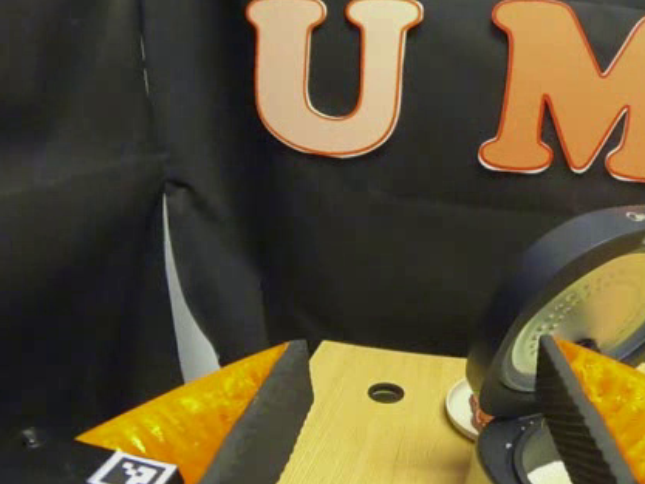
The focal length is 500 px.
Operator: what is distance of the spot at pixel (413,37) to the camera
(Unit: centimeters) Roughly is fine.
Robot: About 75 cm.
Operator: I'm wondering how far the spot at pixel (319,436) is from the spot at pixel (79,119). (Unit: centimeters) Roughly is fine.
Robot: About 70 cm.
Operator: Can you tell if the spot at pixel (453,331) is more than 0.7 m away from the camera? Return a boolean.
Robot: True
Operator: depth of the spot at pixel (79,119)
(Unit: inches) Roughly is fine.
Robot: About 31 in.
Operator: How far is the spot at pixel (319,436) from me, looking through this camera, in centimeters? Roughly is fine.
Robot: About 68 cm.
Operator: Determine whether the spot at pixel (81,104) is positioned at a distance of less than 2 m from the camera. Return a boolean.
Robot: True
